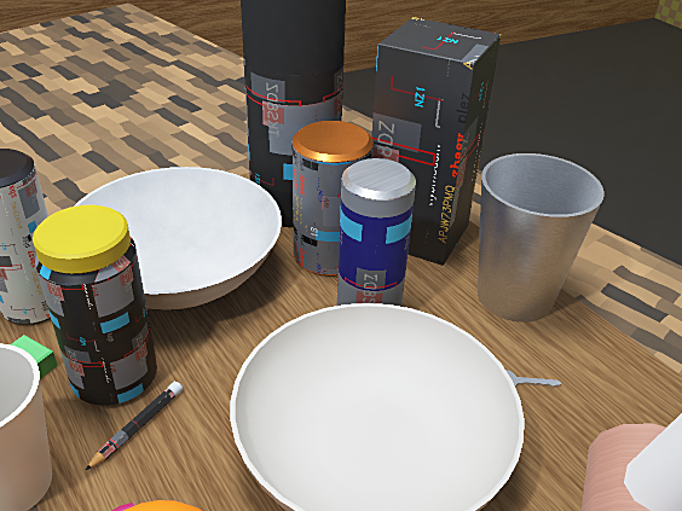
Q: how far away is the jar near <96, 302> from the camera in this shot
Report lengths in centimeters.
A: 43.4 cm
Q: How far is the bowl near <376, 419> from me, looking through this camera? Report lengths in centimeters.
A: 49.0 cm
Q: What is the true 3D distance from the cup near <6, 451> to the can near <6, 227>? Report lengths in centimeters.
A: 17.7 cm
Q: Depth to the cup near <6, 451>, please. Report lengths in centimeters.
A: 38.7 cm
